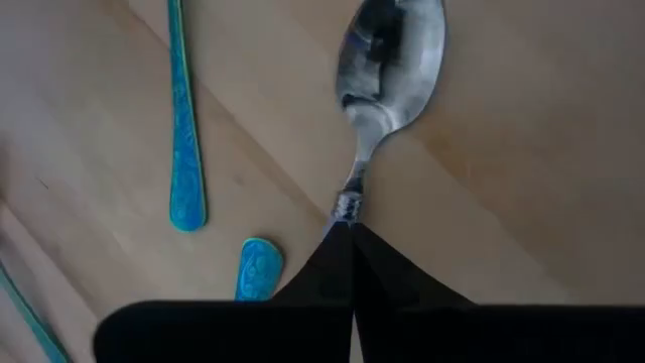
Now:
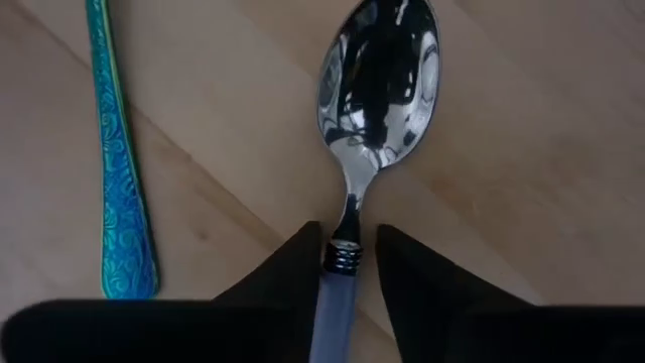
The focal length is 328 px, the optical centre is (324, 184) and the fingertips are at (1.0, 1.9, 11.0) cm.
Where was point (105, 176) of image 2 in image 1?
[174, 130]
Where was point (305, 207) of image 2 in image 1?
[323, 162]
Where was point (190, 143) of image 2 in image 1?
[236, 106]
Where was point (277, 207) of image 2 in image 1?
[299, 160]
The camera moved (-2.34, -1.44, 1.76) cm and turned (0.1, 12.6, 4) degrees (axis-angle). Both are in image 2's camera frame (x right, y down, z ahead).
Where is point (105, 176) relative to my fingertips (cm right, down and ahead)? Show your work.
Match in image 1: (174, 130)
Lens distortion: small
Without the rotation = (174, 130) rotated by (-0.1, -12.6, -4) degrees = (71, 138)
Disparity in y = 138 − 176 = -38 px
Pixels from centre = 138 − 184 = -46 px
Depth = (focal length × move down − pixels from centre × move ahead) ÷ disparity = (328 × (-1.44) − (-46) × 1.76) ÷ (-38) = (-472.32 − (-80.96)) ÷ (-38) = -391.36 ÷ (-38) = 10.3 cm
Right of the camera = (x − centre x) × depth ÷ focal length = (105 − 324) × 10.3 ÷ 328 = -6.9 cm
Down from the camera = (y − centre y) × depth ÷ focal length = (176 − 184) × 10.3 ÷ 328 = -0.3 cm
From the fingertips = (right, down, depth) − fingertips = (-6.9, -0.3, 10.3) − (1.0, 1.9, 11.0) = (-7.9, -2.2, -0.7) cm
If I closed now, would that point be between the fingertips? no
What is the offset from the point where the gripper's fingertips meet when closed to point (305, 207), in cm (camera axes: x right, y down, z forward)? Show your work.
Match in image 1: (323, 162)
Lens distortion: small
Without the rotation = (323, 162) rotated by (-0.1, -12.6, -4) degrees = (248, 165)
Disparity in x = 248 − 305 = -57 px
Pixels from centre = 248 − 324 = -76 px
Depth = (focal length × move right − pixels from centre × move ahead) ÷ disparity = (328 × (-2.34) − (-76) × 1.76) ÷ (-57) = (-767.52 − (-133.76)) ÷ (-57) = -633.76 ÷ (-57) = 11.1 cm
Right of the camera = (x − centre x) × depth ÷ focal length = (305 − 324) × 11.1 ÷ 328 = -0.6 cm
Down from the camera = (y − centre y) × depth ÷ focal length = (207 − 184) × 11.1 ÷ 328 = 0.8 cm
From the fingertips = (right, down, depth) − fingertips = (-0.6, 0.8, 11.1) − (1.0, 1.9, 11.0) = (-1.6, -1.1, 0.1) cm
If I closed now, would that point be between the fingertips? maybe
